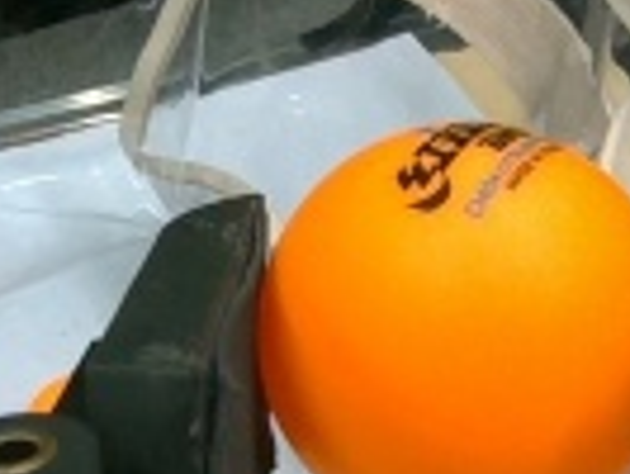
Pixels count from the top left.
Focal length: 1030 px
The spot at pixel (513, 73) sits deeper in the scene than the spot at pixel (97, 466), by 20 centimeters.
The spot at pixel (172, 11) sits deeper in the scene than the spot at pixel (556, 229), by 24 centimeters.
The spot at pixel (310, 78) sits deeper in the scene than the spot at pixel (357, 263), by 38 centimeters.
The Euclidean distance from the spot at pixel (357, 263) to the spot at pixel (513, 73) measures 19 centimeters.
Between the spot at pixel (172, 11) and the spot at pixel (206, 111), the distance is 12 centimeters.
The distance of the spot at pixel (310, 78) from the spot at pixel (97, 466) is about 41 centimeters.
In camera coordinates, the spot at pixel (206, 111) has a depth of 45 centimeters.
